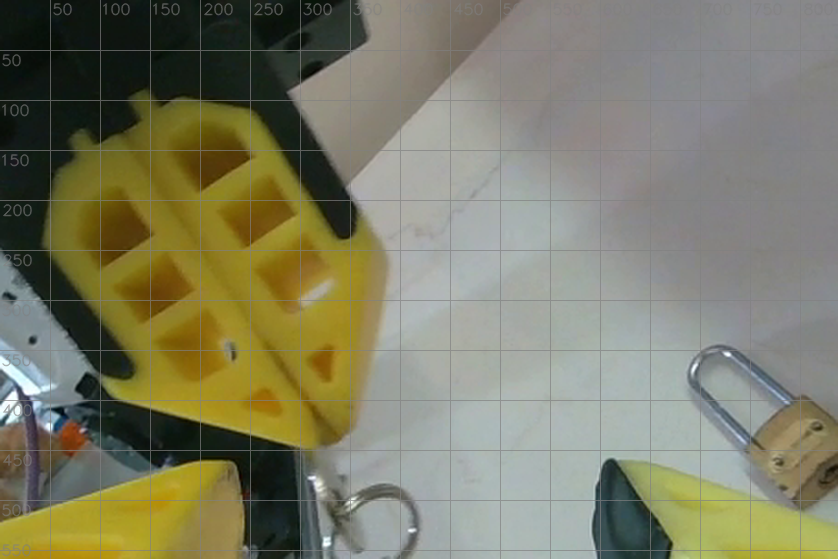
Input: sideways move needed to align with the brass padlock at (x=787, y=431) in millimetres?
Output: right by 126
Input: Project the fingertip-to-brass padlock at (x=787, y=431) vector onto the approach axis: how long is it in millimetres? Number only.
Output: 122
